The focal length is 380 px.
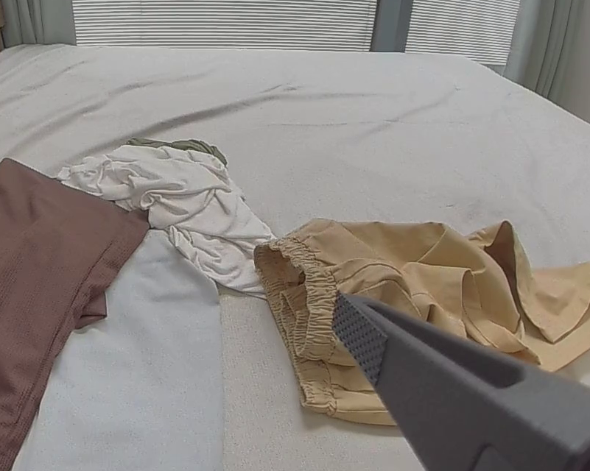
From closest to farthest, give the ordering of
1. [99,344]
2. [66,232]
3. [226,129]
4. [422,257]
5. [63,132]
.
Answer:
[99,344], [66,232], [422,257], [63,132], [226,129]

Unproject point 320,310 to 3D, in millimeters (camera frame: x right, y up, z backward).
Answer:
(25, -70, -383)

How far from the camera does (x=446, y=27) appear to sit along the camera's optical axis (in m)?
1.633

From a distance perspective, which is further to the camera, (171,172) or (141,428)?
(171,172)

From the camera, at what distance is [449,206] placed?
676mm

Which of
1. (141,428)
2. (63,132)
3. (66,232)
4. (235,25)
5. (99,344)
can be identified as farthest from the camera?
(235,25)

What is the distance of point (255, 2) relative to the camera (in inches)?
52.50

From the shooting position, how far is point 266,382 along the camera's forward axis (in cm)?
38.3

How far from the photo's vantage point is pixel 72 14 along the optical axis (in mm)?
1005

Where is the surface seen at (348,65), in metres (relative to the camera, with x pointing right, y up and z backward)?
(0.207, 0.561, -1.267)

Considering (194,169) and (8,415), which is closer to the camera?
(8,415)

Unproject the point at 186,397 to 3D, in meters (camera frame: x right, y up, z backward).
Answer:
(-0.085, -0.148, -0.337)

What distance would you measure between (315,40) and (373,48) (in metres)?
0.300

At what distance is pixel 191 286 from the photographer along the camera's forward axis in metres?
0.432

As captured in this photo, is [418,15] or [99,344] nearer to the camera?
[99,344]

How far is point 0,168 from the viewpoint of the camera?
39.9 centimetres

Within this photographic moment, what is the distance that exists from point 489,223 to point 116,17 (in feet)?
4.401

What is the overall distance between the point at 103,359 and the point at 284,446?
17.6 cm

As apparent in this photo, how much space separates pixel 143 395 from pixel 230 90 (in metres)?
0.791

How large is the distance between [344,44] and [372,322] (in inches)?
68.07

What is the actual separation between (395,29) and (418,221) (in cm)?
124.4

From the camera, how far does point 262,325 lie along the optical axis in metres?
0.434

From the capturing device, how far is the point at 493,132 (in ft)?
3.163
